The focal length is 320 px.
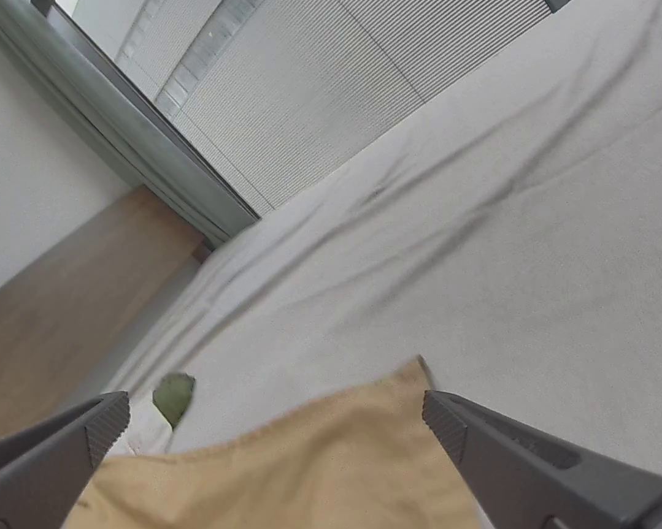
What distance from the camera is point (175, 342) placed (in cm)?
69.1

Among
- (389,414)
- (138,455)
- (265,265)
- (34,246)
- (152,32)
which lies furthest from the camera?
(152,32)

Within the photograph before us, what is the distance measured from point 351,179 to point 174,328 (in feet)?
2.04

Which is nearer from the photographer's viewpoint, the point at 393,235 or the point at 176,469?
the point at 176,469

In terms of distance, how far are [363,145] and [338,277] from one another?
2.601 feet

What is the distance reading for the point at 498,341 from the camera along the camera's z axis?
0.643 ft

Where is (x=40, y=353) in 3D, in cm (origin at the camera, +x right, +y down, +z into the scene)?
(-85.4, 29.6, 69.5)

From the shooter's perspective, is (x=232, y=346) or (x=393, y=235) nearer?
(x=393, y=235)

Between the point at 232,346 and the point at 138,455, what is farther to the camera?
the point at 232,346

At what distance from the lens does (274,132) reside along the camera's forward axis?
112.0cm

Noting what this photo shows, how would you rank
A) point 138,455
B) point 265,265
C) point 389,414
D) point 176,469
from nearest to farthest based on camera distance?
point 389,414
point 176,469
point 138,455
point 265,265

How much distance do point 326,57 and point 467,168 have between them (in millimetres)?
798

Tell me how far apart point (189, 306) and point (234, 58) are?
2.921ft

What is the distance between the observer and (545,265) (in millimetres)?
209

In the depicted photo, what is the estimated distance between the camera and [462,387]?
19.0 centimetres

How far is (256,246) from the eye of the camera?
0.91 m

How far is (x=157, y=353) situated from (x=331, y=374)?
0.64m

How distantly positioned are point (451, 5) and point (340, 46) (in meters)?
0.38

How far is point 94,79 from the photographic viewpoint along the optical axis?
3.037ft

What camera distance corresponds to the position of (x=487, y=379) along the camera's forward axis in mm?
182

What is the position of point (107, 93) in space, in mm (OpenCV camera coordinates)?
(-879, -683, 956)

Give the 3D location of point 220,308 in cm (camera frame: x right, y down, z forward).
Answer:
(-23.9, 9.8, 66.6)

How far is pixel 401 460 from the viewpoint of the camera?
0.558 ft
